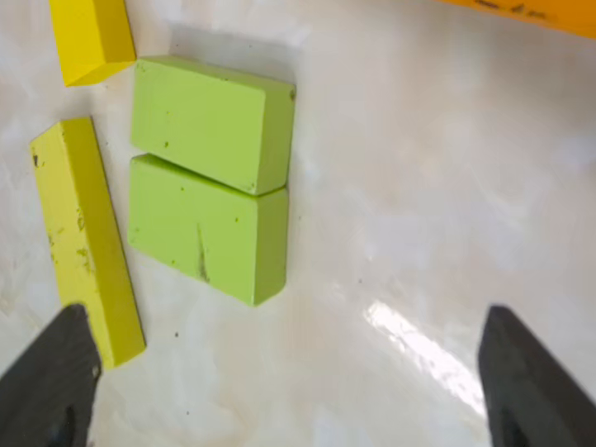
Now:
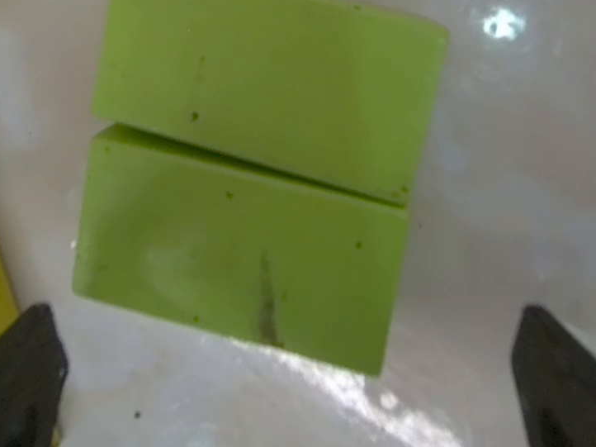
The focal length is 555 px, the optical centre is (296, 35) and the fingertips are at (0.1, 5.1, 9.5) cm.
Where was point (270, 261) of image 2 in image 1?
[200, 229]
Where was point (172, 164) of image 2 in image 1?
[159, 171]
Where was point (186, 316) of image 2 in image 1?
[169, 260]
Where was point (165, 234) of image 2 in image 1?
[155, 212]
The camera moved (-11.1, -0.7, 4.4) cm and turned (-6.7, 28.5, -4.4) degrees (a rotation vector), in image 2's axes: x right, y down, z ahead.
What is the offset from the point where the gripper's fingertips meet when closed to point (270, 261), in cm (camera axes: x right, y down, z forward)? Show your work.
Same point in image 1: (200, 229)
Lens distortion: small
With the camera's turn undone = (200, 229) rotated by (6.7, -28.5, 4.4) degrees = (-149, 175)
Shift in x = -149 − 270 = -419 px
Pixels from centre = -149 − 296 = -445 px
Depth = (focal length × move right − pixels from centre × move ahead) / shift = (555 × (-11.1) − (-445) × 4.4) / (-419) = (-6160.5 − (-1958)) / (-419) = -4202.5 / (-419) = 10.0 cm
Right of the camera ≈ -0.5 cm
Down from the camera ≈ 3.8 cm
Offset = (right, down, depth) − fingertips = (-0.5, 3.8, 10.0) − (0.1, 5.1, 9.5) = (-0.6, -1.3, 0.5) cm
Between the fingers? maybe
